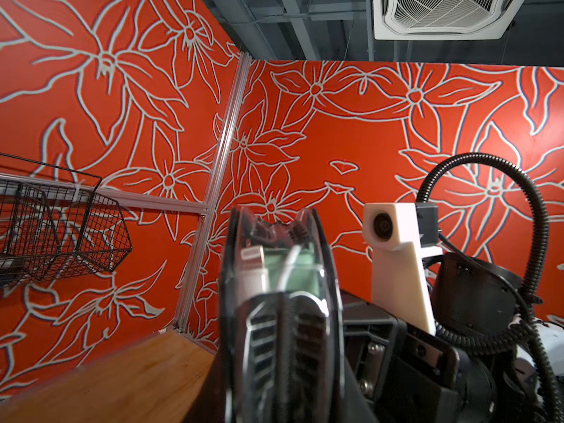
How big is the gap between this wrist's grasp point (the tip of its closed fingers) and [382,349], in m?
0.073

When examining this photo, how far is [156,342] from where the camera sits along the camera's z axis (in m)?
0.724

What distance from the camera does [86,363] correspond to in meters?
0.615

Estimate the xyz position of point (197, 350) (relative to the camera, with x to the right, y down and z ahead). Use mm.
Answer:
(-256, 394, 735)

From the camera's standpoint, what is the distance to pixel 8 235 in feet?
1.370

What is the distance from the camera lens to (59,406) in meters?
0.482

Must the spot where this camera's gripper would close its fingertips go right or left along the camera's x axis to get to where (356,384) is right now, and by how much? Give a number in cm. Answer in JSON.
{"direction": "right", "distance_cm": 1.8}

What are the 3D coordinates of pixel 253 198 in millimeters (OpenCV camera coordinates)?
(-97, -42, 825)

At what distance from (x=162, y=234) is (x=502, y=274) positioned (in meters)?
0.776

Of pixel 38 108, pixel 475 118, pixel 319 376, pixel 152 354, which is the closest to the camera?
pixel 319 376

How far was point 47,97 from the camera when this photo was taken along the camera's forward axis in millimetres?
430

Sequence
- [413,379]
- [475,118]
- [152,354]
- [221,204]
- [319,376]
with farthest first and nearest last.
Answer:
[221,204]
[152,354]
[475,118]
[413,379]
[319,376]

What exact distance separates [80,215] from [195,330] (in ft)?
1.785

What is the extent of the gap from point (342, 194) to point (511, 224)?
1.318 feet

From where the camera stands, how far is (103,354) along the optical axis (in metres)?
0.653

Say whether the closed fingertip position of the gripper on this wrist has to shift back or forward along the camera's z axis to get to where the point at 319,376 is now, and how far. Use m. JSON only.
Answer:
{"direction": "back", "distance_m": 0.033}

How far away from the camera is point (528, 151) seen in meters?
0.546

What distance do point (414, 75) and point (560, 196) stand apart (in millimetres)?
434

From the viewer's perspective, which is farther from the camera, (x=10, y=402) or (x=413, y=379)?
(x=10, y=402)

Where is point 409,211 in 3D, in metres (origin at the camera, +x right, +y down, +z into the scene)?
(0.087, 0.000, 0.161)

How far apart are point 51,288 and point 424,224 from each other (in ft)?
2.294

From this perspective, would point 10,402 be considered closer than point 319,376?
No

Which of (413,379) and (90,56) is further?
(90,56)

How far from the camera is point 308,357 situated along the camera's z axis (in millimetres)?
65

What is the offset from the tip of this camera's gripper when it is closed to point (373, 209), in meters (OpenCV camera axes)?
(0.067, -0.049, 0.079)

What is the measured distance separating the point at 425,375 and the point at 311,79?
0.804 meters

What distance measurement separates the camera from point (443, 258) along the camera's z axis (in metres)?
0.191
